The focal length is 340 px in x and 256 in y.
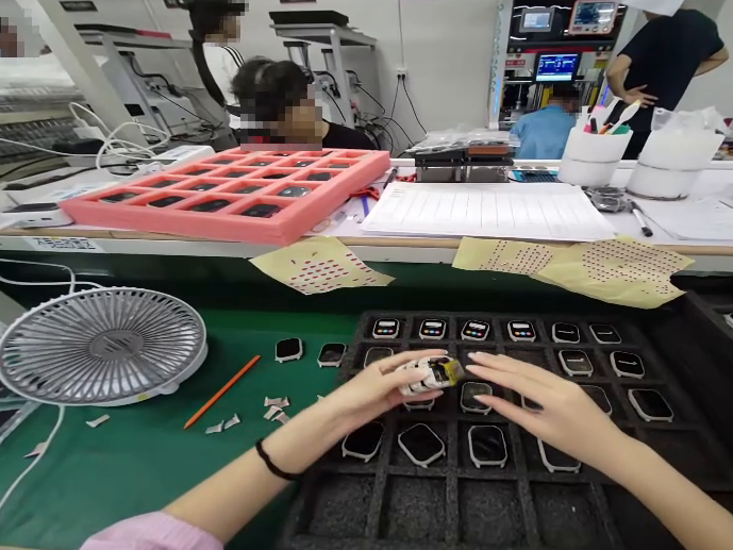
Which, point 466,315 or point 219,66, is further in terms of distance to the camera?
point 219,66

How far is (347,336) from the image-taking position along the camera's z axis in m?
0.572

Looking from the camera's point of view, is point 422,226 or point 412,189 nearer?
point 422,226

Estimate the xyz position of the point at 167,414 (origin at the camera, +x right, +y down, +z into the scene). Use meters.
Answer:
(-0.251, 0.240, 0.500)

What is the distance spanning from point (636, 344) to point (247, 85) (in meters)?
1.207

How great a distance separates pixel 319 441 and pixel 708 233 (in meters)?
0.514

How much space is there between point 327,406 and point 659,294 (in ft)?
1.413

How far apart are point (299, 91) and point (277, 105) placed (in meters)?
0.141

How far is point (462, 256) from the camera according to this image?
39.1 centimetres

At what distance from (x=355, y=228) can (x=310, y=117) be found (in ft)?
2.918

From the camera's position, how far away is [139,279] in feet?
4.539

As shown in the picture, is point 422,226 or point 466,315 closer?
point 422,226

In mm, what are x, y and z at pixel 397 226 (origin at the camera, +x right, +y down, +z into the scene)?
(40, -79, 413)

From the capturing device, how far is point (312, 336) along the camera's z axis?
591 mm

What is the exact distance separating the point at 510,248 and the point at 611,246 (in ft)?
0.365

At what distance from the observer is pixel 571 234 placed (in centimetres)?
34.8

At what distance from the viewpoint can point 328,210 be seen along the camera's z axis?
47.2cm

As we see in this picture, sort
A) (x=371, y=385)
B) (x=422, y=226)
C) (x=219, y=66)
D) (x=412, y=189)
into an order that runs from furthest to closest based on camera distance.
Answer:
(x=219, y=66)
(x=412, y=189)
(x=422, y=226)
(x=371, y=385)

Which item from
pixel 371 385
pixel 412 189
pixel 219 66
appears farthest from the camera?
pixel 219 66

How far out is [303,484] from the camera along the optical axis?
35.0cm

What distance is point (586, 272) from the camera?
1.225 feet

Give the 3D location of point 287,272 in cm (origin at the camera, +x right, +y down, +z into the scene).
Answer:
(-10.2, -0.4, 49.2)

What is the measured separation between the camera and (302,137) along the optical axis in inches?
41.32
